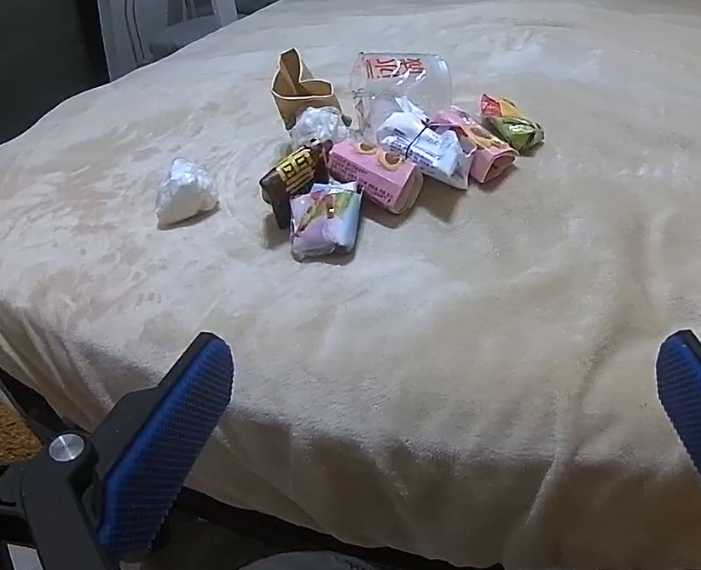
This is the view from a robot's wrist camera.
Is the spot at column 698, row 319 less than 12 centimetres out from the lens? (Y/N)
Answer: N.
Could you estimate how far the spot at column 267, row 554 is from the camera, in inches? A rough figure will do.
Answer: 26 inches.
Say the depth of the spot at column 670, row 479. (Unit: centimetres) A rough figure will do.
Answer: 21 centimetres.
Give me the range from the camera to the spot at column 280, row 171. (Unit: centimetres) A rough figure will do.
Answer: 34 centimetres.
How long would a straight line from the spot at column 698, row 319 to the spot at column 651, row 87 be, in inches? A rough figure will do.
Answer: 14 inches.
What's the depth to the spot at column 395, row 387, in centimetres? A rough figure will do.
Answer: 27 centimetres.
